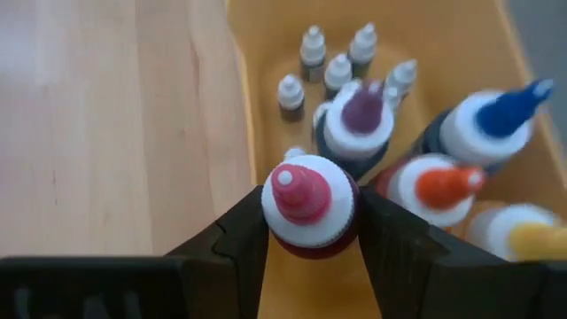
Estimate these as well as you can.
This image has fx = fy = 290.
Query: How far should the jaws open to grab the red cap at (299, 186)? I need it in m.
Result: 0.017 m
